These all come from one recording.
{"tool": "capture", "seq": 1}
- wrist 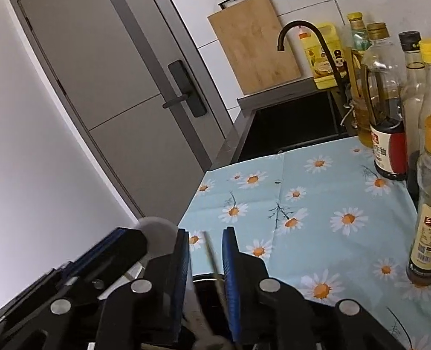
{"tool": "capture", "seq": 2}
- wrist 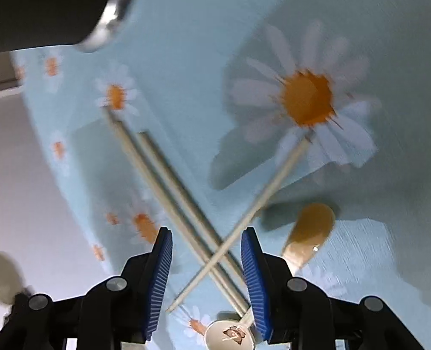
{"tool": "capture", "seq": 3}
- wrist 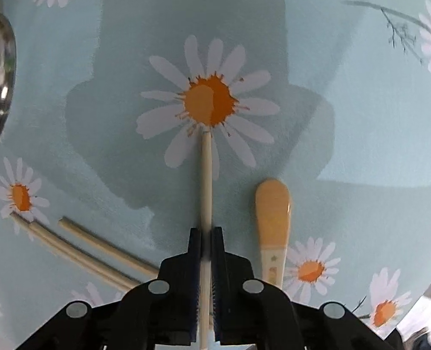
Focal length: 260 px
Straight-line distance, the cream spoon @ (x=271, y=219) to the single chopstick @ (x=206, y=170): 0.04 m.
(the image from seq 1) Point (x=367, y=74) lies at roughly 0.33 m from the camera.
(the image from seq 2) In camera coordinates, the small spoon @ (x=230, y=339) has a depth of 0.18 m.
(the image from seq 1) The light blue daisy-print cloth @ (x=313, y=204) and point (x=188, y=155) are 0.99 m apart.
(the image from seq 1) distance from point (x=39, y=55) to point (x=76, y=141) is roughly 0.61 m
